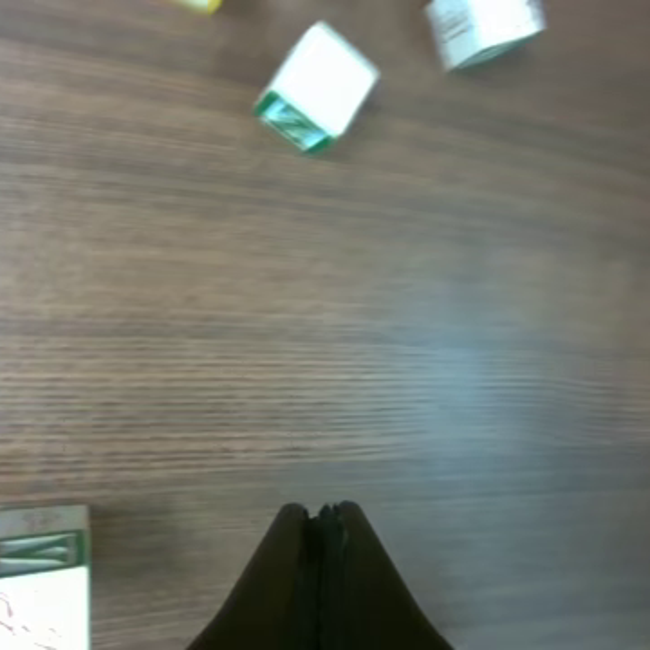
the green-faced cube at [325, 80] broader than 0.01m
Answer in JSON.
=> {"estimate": true}
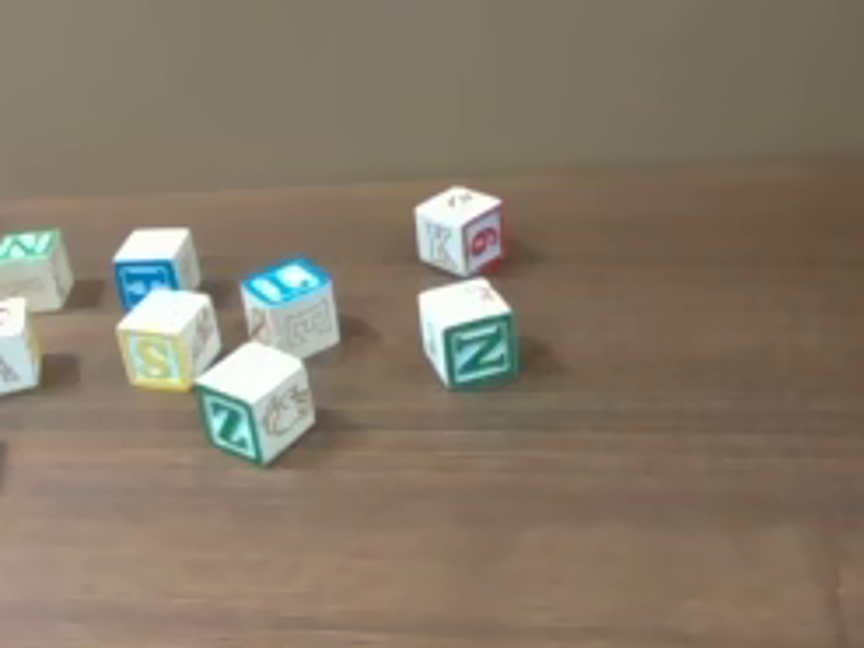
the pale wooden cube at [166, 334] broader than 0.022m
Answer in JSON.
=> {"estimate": true}
